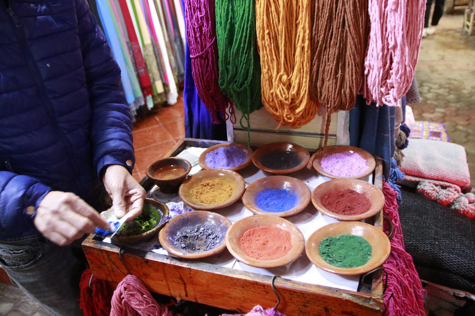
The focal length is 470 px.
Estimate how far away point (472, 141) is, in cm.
230.0
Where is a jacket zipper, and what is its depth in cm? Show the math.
Pixel: (42, 88)
Edges: (8, 3), (81, 190)
Size in the image = sqrt((81 - 8)^2 + (190 - 3)^2) = 201 px
Real size ≈ 40.5 cm
Distance = focal length * real size / size in the image = 470 * 40.5 / 201 = 94.7 cm
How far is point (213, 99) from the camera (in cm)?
118.6
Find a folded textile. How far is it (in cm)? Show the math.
Pixel: (436, 162)
Edges: (404, 157), (468, 170)
Size in the image = sqrt((468 - 404)^2 + (170 - 157)^2) = 65 px
Real size ≈ 22.1 cm
Distance = focal length * real size / size in the image = 470 * 22.1 / 65 = 159.8 cm
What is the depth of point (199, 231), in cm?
103.8
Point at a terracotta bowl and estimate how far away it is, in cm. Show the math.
Pixel: (353, 230)
Edges: (305, 246), (390, 245)
Size in the image = sqrt((390 - 305)^2 + (246 - 245)^2) = 85 px
Real size ≈ 17.3 cm
Distance = focal length * real size / size in the image = 470 * 17.3 / 85 = 95.7 cm
